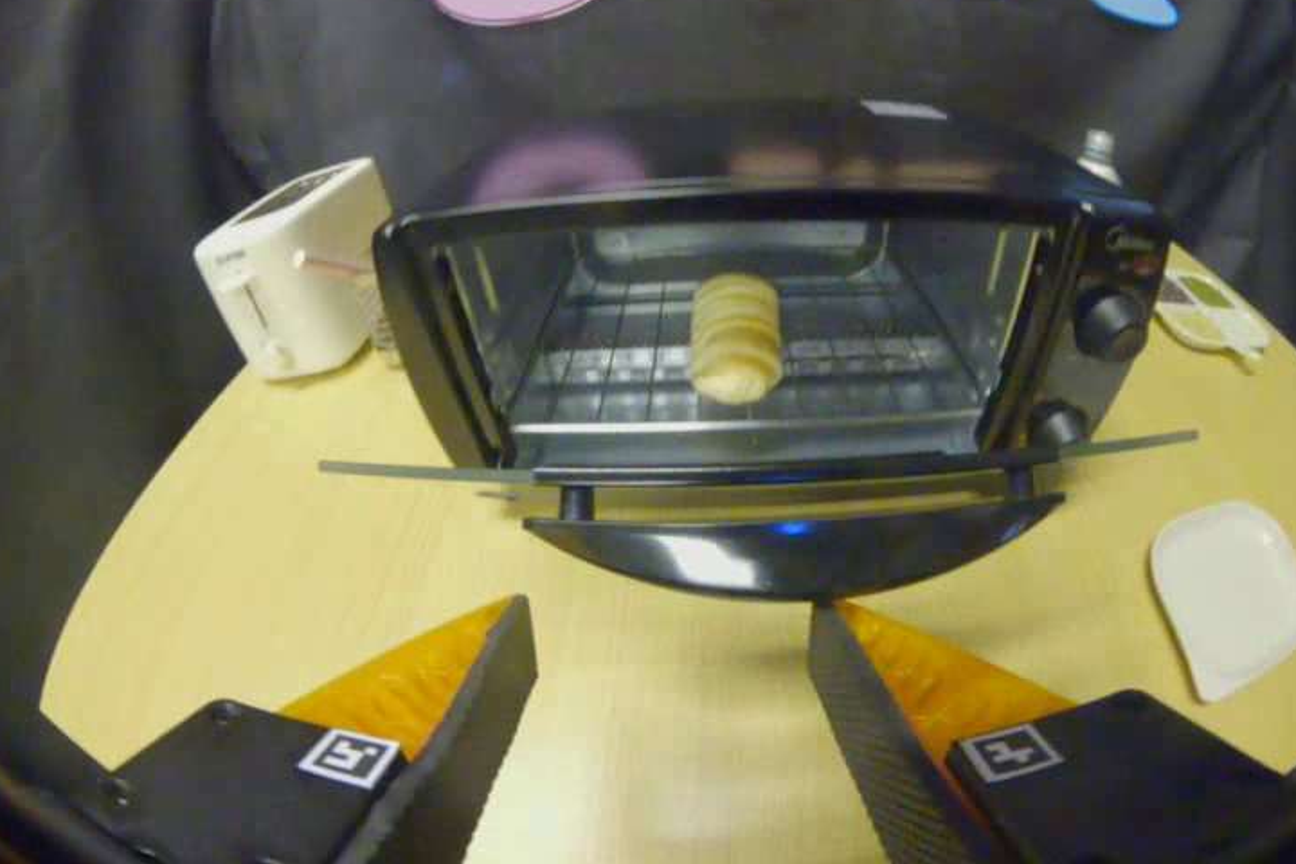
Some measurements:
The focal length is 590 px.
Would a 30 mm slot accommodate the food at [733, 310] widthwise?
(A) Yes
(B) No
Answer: B
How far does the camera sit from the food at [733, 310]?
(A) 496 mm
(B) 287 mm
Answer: B
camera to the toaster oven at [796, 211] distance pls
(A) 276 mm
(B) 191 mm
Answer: B
